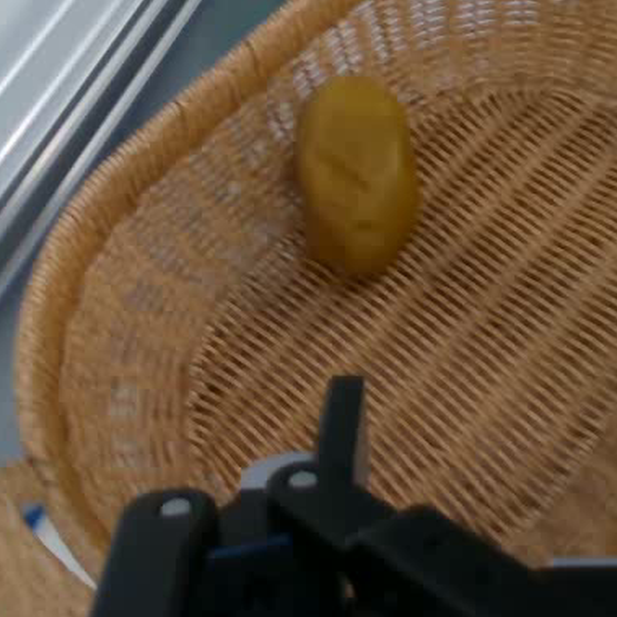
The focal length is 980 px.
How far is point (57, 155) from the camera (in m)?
0.581
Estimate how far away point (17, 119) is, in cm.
58.3
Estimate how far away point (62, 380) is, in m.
0.382
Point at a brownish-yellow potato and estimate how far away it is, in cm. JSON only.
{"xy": [355, 160], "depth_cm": 41.3}
